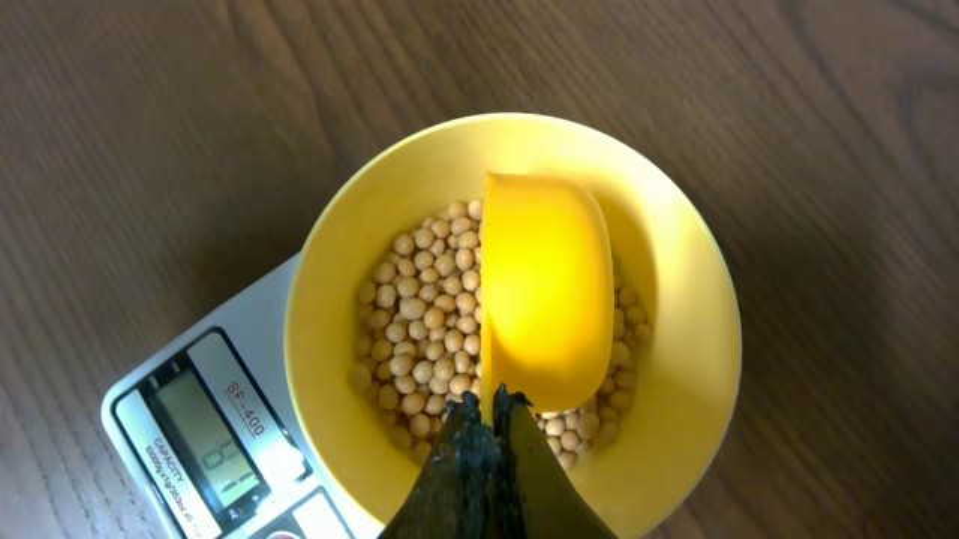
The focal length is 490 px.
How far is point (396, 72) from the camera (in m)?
0.229
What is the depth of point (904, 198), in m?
0.222
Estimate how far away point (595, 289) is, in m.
0.106
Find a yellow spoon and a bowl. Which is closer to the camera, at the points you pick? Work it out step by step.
Yellow spoon: pixel (547, 253), depth ≈ 10.4 cm
Bowl: pixel (634, 478), depth ≈ 13.3 cm
Comparison: 10.4 < 13.3
Closer to the camera: yellow spoon
